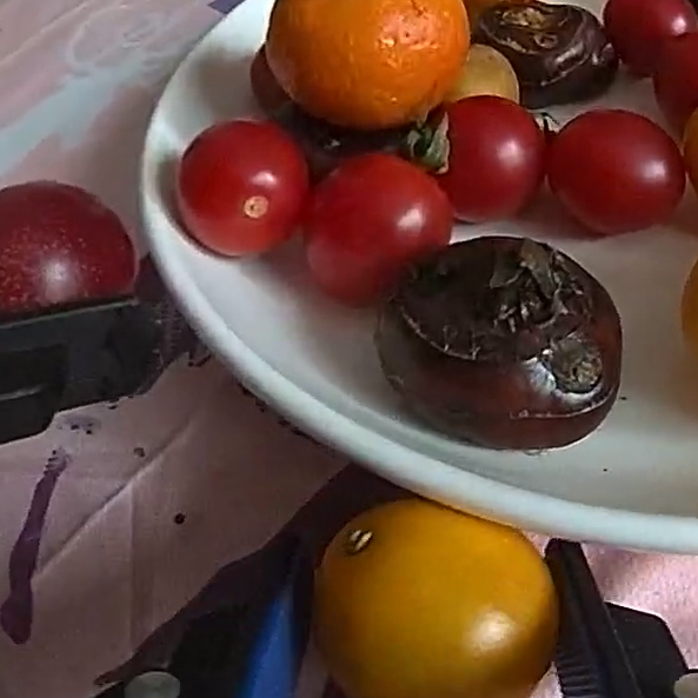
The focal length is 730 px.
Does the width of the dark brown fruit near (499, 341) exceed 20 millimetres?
Yes
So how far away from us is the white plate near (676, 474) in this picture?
12.3 centimetres
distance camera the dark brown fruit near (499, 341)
11.8 centimetres
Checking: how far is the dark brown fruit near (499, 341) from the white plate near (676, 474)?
4.0 centimetres
